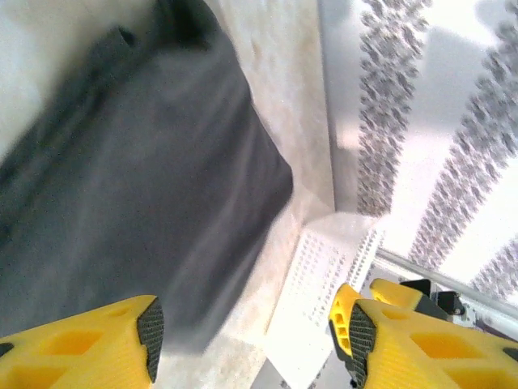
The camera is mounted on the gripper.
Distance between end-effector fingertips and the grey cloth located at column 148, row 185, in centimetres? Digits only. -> 13.1
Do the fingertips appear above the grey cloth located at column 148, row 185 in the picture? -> no
